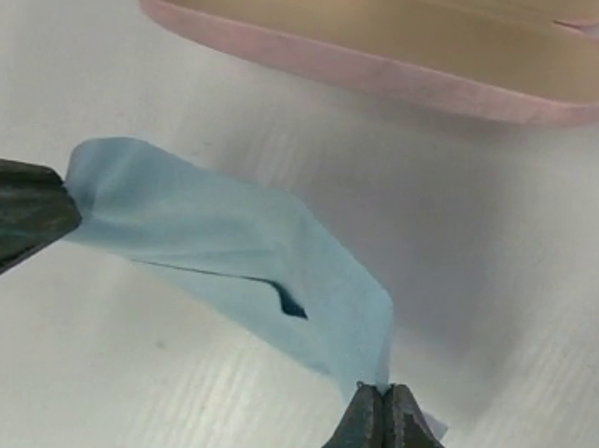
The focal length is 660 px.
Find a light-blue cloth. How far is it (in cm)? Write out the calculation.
Location: (243, 246)
Endpoints: (72, 155), (388, 336)
Size in pixels = sqrt((388 - 72)^2 + (336 - 155)^2) = 364 px
Real size: about 8.9 cm
Depth = focal length * real size / size in pixels = 660 * 8.9 / 364 = 16.1 cm
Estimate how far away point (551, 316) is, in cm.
24.1
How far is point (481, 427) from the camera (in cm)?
24.7
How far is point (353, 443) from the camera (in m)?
0.105
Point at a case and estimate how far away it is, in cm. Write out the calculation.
Location: (450, 15)
Endpoints: (158, 22), (598, 22)
Size in pixels = 598 - 158 = 440 px
Real size: about 14.7 cm
Depth = focal length * real size / size in pixels = 660 * 14.7 / 440 = 22.1 cm
